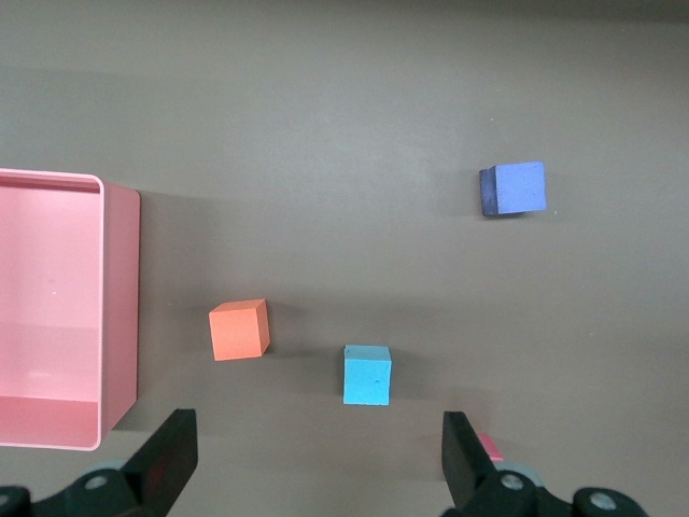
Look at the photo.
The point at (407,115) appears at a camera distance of 54.9cm.
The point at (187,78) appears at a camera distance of 54.2cm.
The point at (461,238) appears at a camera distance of 56.6cm.
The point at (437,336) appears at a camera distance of 58.0cm.
